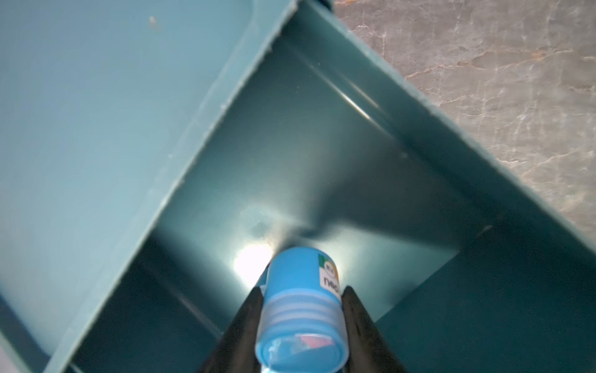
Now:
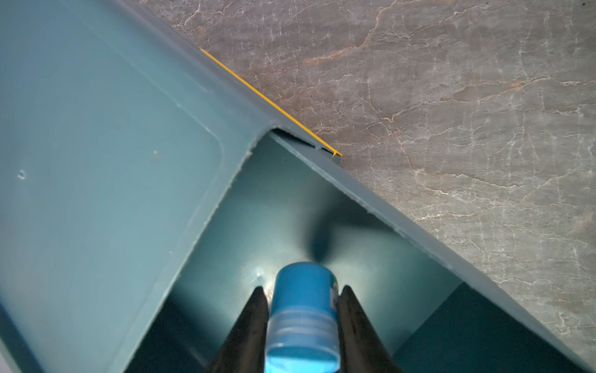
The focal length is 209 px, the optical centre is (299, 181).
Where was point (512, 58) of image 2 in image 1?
[539, 24]
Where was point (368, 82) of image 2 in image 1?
[383, 37]
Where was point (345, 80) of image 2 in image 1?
[359, 32]
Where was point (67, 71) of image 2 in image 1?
out of view
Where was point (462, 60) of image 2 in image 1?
[487, 21]
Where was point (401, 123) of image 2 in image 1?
[413, 86]
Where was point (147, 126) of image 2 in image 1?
out of view
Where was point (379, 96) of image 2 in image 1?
[394, 54]
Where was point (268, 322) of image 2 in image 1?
on the gripper
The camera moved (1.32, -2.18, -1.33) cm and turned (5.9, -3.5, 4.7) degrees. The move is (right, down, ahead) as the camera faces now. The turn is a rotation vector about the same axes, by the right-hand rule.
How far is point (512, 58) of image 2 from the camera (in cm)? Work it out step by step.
Same point in image 1: (539, 24)
Lens distortion: small, but non-square pixels can throw off triangulation
Depth by eye ≈ 22.0 cm
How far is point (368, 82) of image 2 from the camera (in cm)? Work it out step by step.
Same point in image 1: (383, 37)
Lens distortion: small, but non-square pixels can throw off triangulation
Depth by eye ≈ 26.2 cm
